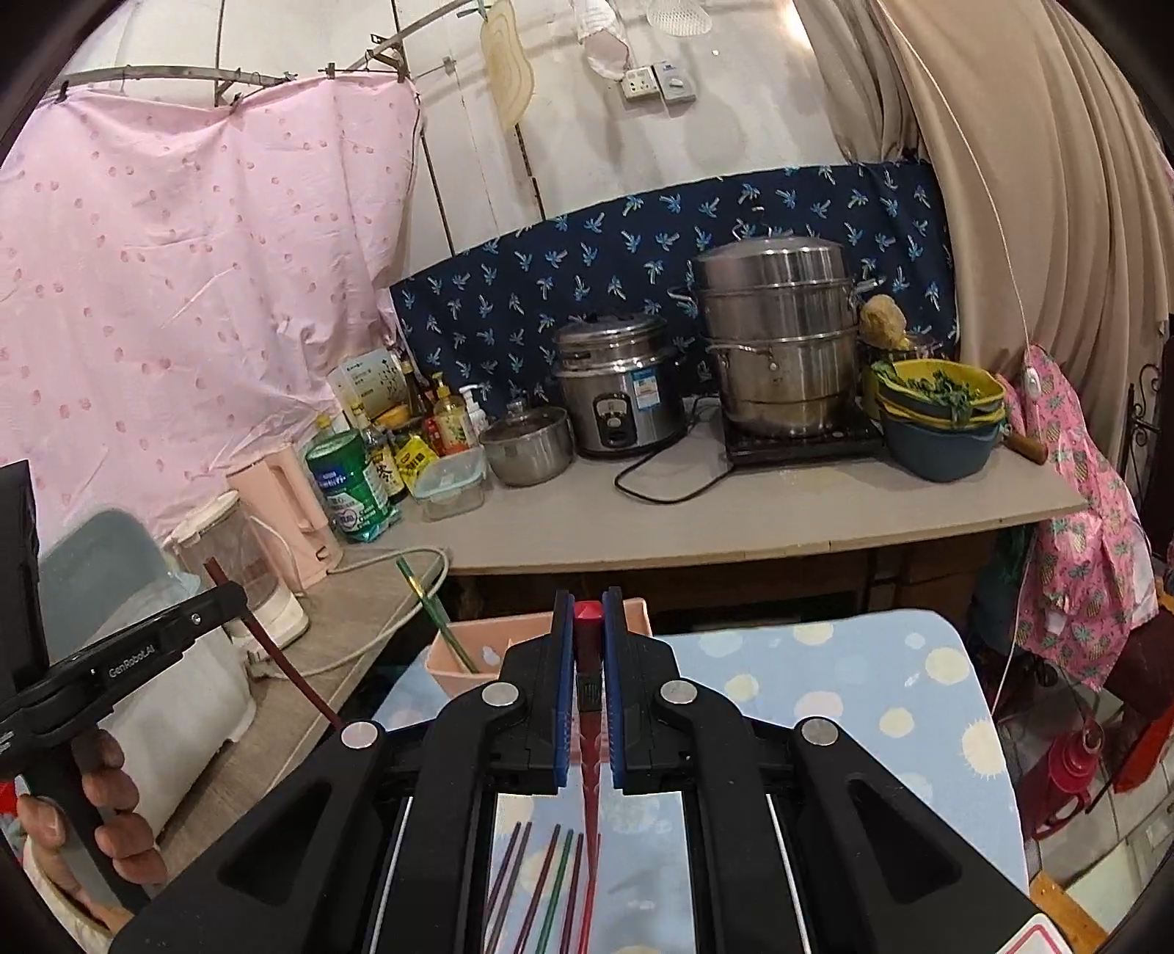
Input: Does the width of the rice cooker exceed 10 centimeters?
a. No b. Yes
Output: b.
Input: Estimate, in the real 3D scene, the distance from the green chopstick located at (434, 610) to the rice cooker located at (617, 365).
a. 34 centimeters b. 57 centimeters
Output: b.
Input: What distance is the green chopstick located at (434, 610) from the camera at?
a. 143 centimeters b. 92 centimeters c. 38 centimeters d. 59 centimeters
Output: c.
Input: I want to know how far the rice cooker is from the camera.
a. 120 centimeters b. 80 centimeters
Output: b.
